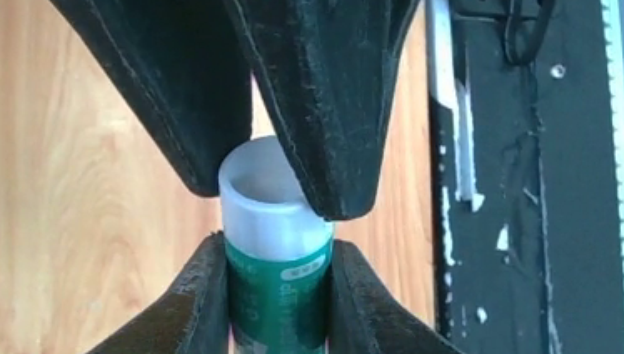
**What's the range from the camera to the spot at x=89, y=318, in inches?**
roughly 13 inches

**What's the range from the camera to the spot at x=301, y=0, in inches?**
roughly 3 inches

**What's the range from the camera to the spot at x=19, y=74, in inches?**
roughly 13 inches

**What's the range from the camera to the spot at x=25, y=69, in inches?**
roughly 13 inches

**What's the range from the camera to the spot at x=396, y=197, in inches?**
roughly 15 inches

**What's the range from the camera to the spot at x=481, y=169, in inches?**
roughly 16 inches

